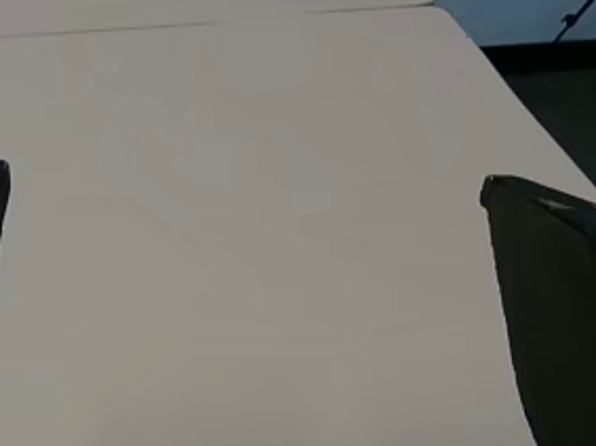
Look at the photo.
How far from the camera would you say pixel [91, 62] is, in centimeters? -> 36.4 centimeters
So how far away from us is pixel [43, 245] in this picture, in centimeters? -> 28.3 centimeters
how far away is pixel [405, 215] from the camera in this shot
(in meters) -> 0.310 meters
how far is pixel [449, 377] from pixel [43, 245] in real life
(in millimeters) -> 140 millimeters
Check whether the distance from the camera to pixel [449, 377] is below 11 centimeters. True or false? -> False
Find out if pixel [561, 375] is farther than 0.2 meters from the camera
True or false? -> False
